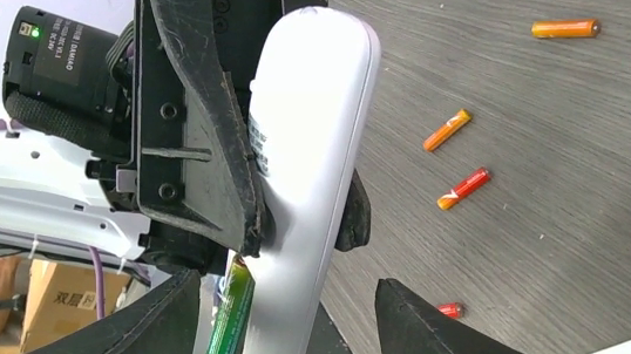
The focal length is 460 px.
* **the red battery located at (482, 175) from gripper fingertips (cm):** 23.0
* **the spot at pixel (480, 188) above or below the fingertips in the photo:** above
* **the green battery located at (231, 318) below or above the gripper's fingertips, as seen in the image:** below
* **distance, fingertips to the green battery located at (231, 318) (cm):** 2.2
